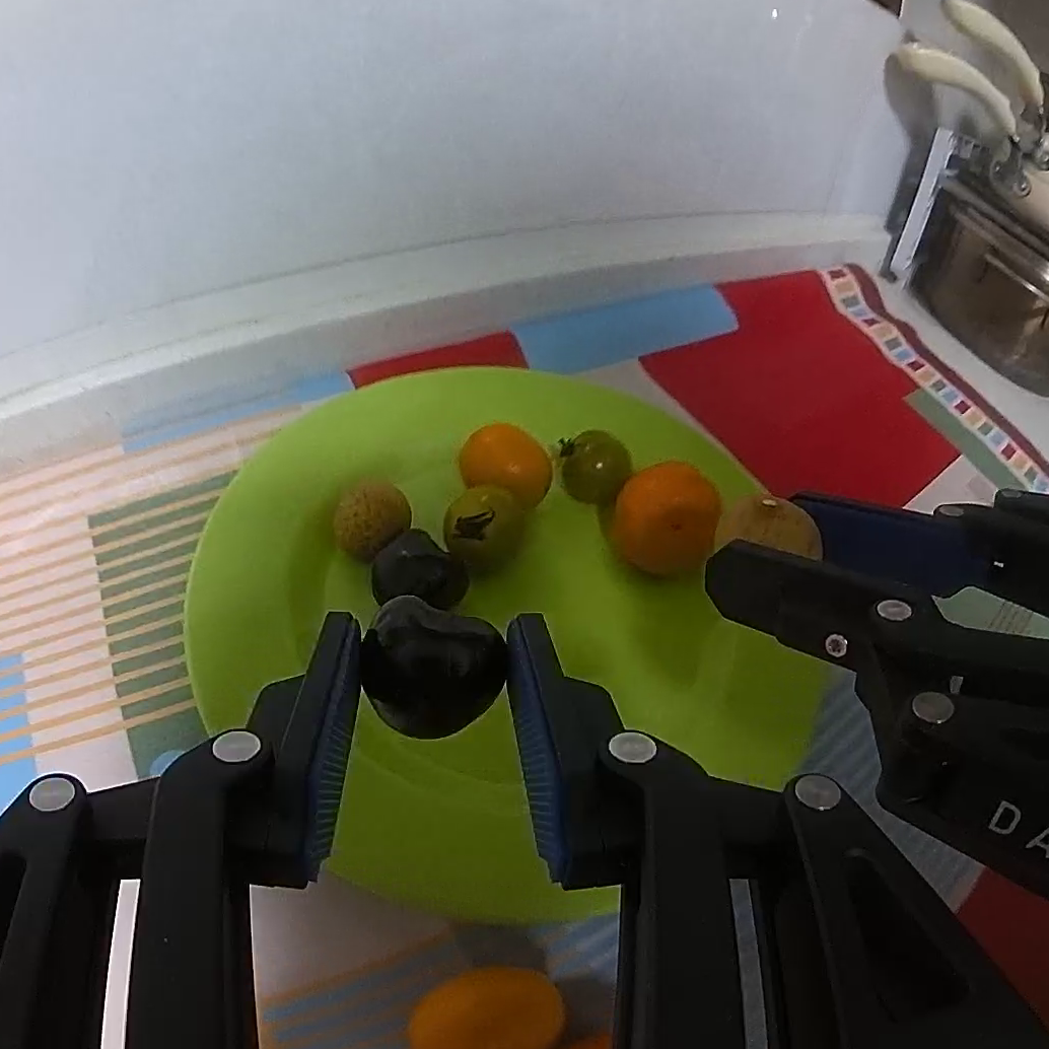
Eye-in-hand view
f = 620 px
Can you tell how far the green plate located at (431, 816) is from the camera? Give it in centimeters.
Roughly 15.0 cm from the viewpoint.

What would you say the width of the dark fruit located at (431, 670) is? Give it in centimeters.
Maybe 2.6 cm.

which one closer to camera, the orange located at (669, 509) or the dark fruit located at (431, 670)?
The dark fruit is nearer the lens.

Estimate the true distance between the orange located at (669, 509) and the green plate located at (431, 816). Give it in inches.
Around 4.8 in.

